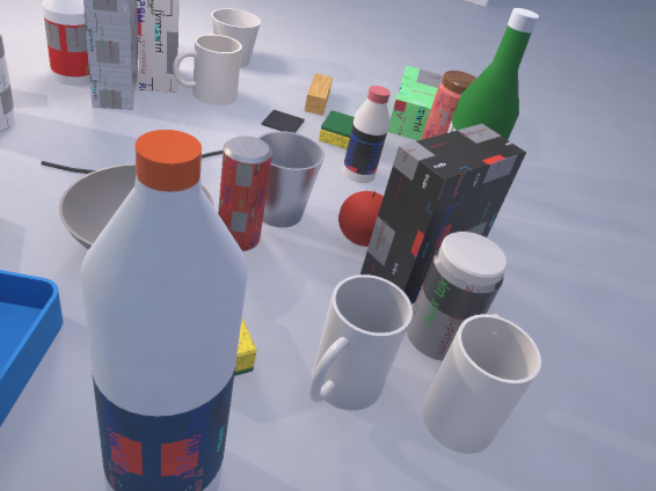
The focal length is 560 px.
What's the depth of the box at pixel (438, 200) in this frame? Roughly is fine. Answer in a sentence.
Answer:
It's about 21 in away.
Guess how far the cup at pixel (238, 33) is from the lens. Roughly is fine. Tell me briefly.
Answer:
About 40 in from the camera.
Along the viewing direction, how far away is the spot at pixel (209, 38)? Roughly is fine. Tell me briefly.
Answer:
37 in from the camera.
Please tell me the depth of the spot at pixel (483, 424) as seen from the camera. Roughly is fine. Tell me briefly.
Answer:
Roughly 19 in from the viewpoint.
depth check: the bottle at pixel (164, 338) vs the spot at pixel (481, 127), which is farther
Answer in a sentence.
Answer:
The spot at pixel (481, 127), it's more distant.
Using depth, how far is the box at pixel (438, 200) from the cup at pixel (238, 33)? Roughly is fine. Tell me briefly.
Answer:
Looks like 25 in.
